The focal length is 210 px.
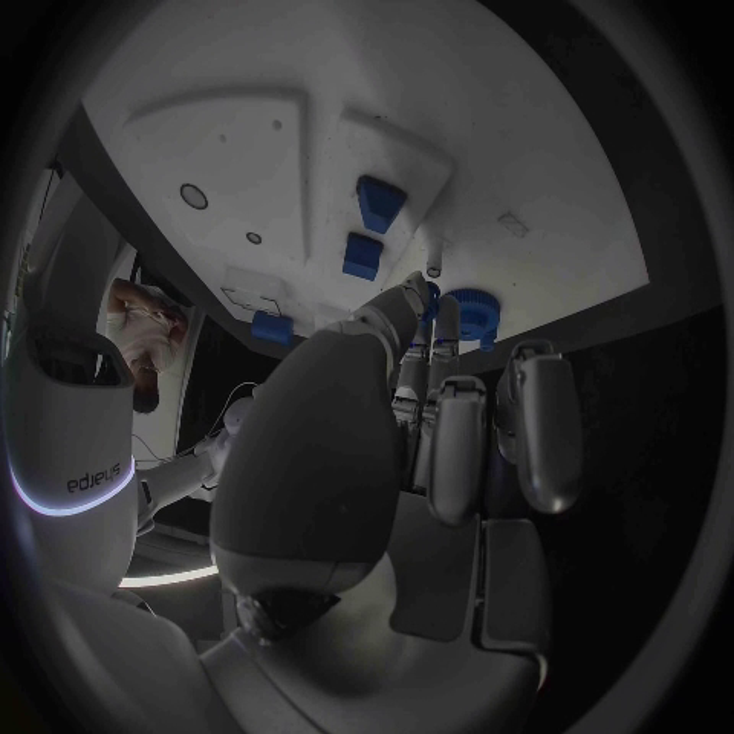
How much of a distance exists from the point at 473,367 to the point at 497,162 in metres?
0.33

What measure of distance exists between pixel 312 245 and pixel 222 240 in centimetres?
7.9

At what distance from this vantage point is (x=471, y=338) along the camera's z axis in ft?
0.60

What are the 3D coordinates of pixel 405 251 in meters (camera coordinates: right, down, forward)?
(0.025, -0.064, 0.134)

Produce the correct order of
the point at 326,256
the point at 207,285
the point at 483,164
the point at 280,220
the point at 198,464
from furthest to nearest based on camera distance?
1. the point at 198,464
2. the point at 207,285
3. the point at 326,256
4. the point at 280,220
5. the point at 483,164

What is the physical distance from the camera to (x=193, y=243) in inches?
5.23

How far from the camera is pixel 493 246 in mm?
109

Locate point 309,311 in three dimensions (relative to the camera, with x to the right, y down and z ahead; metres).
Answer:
(-0.077, -0.058, 0.256)

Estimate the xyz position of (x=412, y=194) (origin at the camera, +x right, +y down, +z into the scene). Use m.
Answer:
(0.021, -0.067, 0.085)

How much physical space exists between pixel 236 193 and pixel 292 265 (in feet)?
0.26

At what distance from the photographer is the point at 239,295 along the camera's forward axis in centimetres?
19.8

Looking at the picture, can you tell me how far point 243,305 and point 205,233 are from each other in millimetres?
114

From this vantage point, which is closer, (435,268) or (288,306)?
(435,268)

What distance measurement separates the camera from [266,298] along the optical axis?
0.629 ft

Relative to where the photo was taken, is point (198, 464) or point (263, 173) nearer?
point (263, 173)

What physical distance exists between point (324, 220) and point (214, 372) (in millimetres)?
1611

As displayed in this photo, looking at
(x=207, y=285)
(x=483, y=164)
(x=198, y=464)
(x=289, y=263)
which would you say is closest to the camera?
(x=483, y=164)

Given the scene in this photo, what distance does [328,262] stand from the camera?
146 millimetres

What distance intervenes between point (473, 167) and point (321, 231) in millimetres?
100

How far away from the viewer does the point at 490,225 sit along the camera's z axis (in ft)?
0.32

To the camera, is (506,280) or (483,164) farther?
(506,280)

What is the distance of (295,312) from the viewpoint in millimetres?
270

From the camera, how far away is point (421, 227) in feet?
0.37
